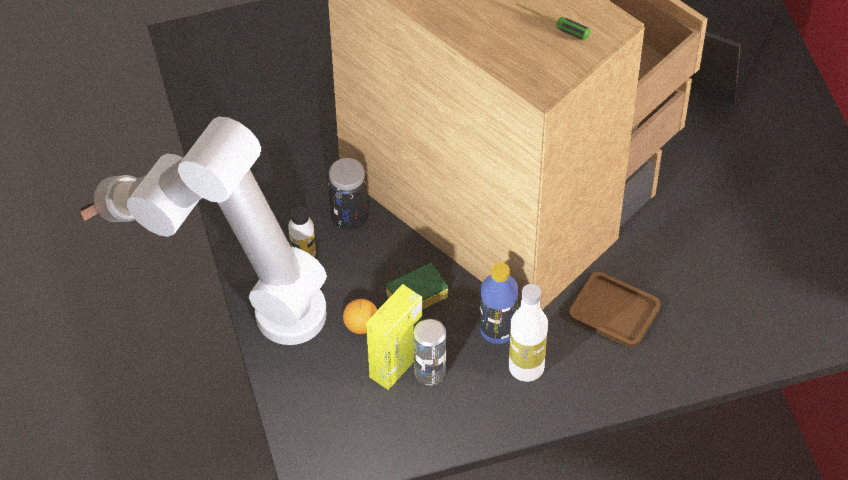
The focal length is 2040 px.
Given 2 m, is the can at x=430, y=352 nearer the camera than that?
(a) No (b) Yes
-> a
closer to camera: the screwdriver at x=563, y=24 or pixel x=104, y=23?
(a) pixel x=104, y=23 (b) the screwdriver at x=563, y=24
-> b
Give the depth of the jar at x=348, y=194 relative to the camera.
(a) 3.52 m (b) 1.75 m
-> a
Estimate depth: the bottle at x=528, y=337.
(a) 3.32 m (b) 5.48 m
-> a
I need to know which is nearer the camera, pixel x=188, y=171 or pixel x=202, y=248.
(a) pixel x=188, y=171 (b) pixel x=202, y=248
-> a
